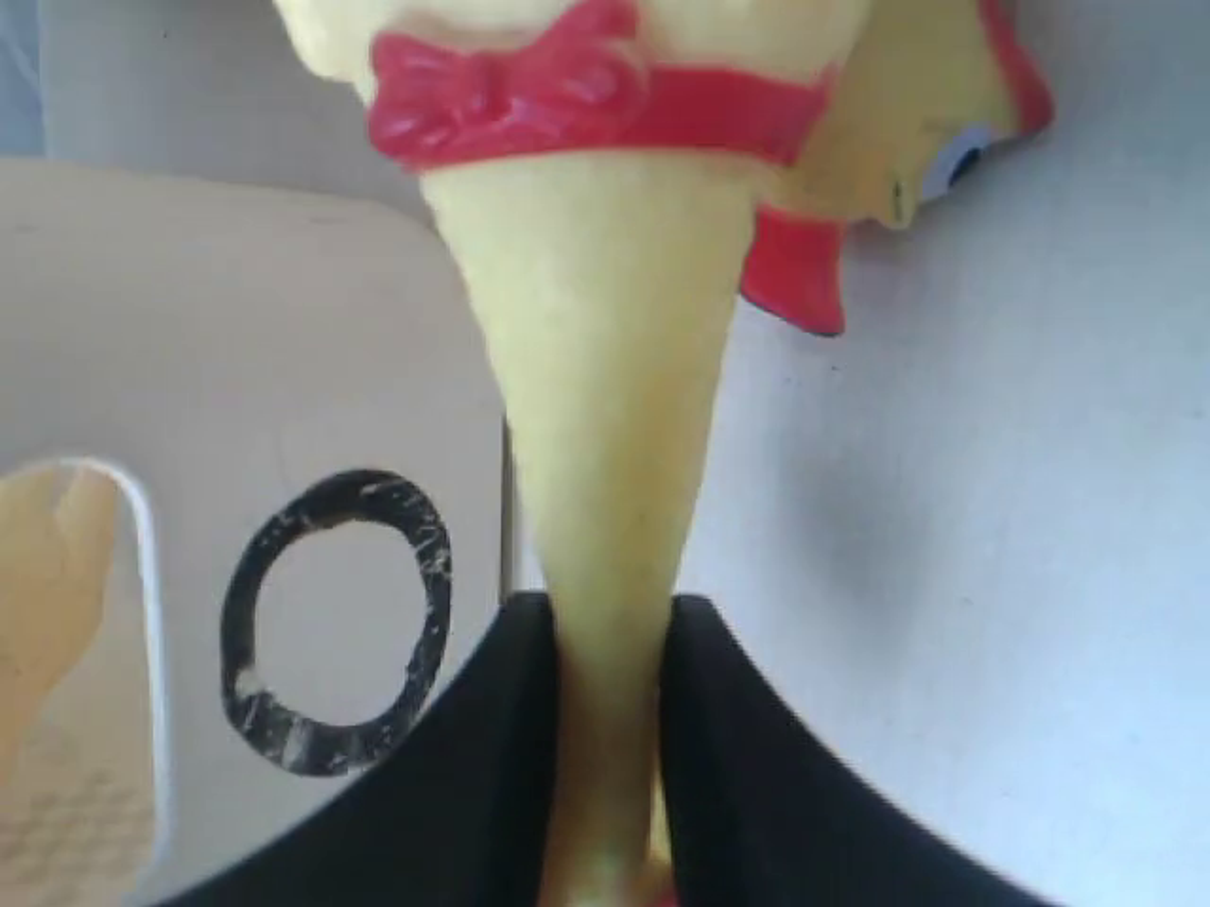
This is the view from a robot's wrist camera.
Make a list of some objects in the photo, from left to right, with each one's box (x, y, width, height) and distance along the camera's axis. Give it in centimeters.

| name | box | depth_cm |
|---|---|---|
| white tray | [0, 163, 503, 744] | 15.8 |
| black ring | [219, 471, 233, 306] | 18.1 |

